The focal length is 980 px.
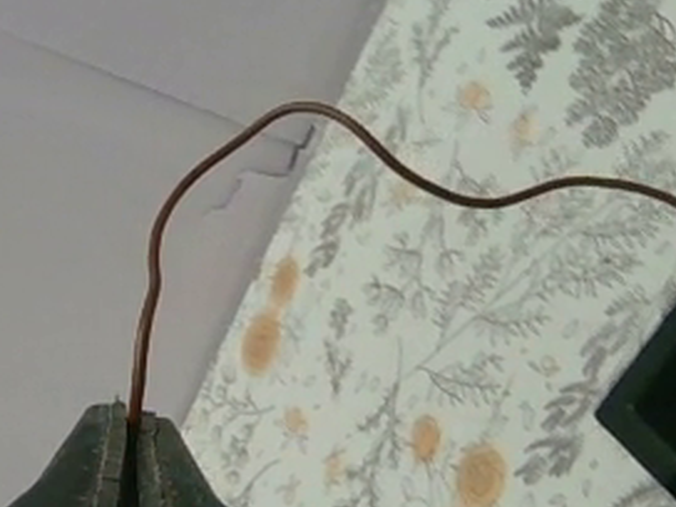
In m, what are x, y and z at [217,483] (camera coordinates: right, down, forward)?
(-0.074, 0.141, 0.591)

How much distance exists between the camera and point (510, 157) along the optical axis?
46.4 cm

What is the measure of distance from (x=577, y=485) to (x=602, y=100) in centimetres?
15.7

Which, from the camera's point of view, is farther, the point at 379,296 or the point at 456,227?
the point at 379,296

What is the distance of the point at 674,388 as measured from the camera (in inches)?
11.10

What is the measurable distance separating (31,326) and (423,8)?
0.953ft

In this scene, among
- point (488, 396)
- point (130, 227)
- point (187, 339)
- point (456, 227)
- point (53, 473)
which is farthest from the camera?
point (187, 339)

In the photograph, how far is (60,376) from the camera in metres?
0.599

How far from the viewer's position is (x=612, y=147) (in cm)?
41.9

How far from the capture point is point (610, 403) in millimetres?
288

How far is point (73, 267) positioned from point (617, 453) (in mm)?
333

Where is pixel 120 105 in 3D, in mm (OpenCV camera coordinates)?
(-124, -85, 550)

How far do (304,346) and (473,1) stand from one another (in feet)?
0.656

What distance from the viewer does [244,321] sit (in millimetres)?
615

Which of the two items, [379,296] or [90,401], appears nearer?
[379,296]

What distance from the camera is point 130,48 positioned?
0.540 m

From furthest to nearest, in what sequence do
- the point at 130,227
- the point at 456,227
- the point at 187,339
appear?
the point at 187,339 → the point at 130,227 → the point at 456,227

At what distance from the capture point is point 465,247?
0.470 metres

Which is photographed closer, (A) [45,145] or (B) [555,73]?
(B) [555,73]

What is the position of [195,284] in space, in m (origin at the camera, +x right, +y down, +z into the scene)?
(-0.090, 0.019, 0.613)

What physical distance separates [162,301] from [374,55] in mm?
195

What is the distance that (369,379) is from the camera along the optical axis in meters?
0.501

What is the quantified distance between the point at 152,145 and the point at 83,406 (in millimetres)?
178
